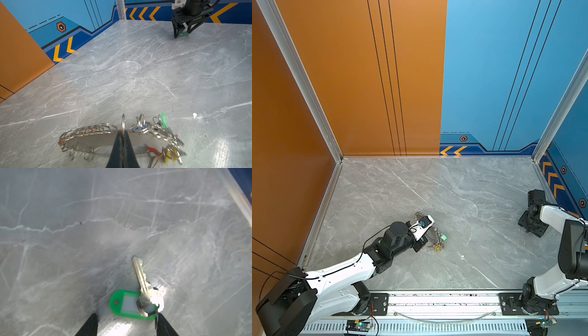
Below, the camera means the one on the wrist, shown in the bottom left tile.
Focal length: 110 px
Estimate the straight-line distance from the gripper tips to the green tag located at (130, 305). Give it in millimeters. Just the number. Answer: 11
